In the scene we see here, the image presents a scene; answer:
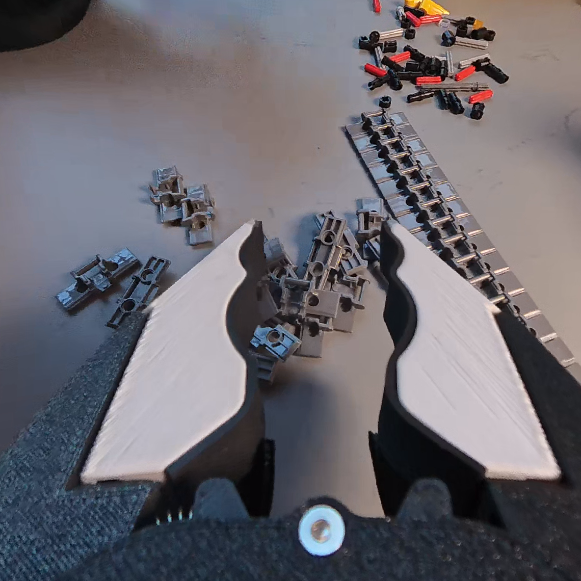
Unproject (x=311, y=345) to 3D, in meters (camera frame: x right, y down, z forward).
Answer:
(0.010, 0.023, 0.180)

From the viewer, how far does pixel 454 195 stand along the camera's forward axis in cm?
21.0

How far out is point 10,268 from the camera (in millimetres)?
213

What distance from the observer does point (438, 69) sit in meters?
0.255

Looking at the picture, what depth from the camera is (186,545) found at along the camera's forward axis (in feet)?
0.176

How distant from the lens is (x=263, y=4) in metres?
0.307

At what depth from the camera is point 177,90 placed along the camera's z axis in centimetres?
26.7

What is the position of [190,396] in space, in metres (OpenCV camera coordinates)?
(-0.017, 0.018, 0.077)

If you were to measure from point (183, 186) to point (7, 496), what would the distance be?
188mm

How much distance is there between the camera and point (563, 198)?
206 millimetres

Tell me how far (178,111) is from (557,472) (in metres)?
0.265

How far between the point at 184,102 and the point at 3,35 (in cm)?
14.1

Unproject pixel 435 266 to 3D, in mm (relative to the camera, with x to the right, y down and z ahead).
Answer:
(39, -7, 106)

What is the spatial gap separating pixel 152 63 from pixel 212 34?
0.050m

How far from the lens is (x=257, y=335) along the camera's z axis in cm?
17.7

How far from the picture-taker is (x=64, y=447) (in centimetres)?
7.0
